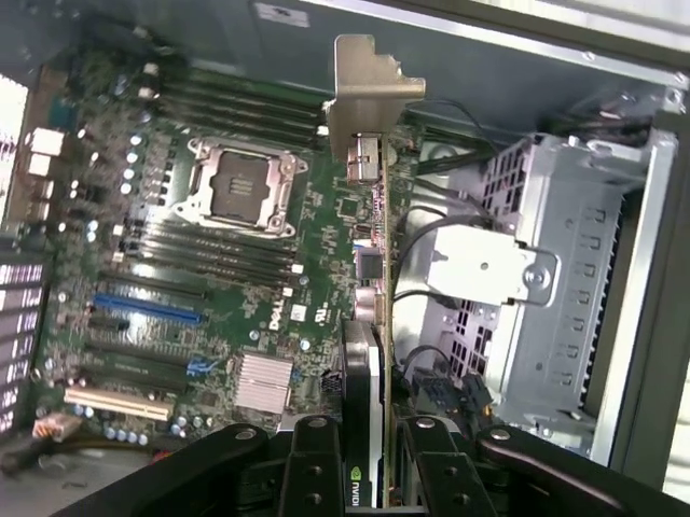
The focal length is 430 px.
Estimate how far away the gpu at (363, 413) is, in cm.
12.9
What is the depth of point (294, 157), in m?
0.357
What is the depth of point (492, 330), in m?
0.296
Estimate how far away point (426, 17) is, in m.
0.215
